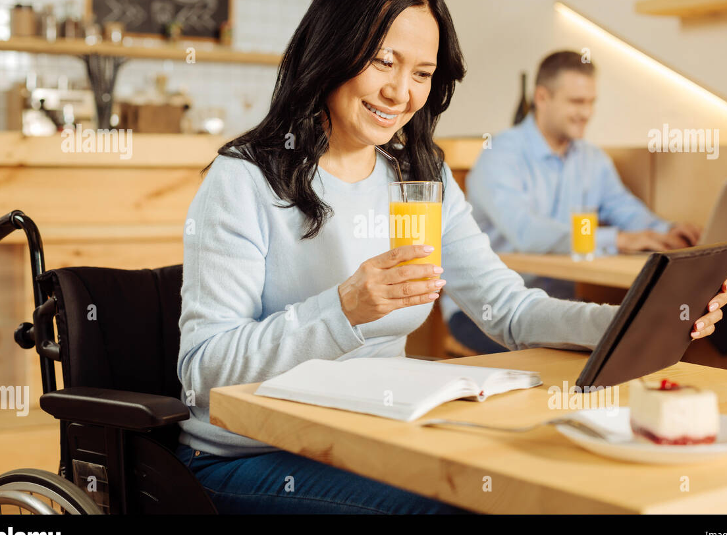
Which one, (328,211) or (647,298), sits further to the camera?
(328,211)

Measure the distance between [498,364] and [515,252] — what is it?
5.62 ft

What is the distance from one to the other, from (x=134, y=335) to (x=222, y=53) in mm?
4199

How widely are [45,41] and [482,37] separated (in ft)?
7.66

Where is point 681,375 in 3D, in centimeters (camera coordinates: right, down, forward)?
(42, 14, 121)

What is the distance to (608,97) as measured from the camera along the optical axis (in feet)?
12.7

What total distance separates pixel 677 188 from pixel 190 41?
10.9 feet

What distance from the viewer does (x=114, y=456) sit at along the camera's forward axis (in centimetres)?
120

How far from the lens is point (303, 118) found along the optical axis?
4.69 feet

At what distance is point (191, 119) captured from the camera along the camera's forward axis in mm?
5232

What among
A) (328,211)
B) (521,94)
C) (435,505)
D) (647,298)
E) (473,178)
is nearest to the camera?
(647,298)

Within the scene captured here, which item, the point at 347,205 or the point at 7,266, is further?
the point at 7,266

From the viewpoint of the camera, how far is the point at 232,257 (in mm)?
1286

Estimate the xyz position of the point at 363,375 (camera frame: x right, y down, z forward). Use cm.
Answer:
(0, 13, 107)

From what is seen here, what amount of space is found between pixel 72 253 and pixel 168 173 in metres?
0.41

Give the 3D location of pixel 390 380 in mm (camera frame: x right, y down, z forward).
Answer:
(30, 129, 1046)

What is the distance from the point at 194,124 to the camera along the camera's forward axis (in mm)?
5205

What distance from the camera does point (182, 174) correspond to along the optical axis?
9.70 feet

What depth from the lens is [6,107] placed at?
17.0 ft

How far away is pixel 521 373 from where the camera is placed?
1.11 m

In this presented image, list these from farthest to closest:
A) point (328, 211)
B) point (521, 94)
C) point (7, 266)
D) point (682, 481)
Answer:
1. point (521, 94)
2. point (7, 266)
3. point (328, 211)
4. point (682, 481)

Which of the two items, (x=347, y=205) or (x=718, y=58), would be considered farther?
(x=718, y=58)

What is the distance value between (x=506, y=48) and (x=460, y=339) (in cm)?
215
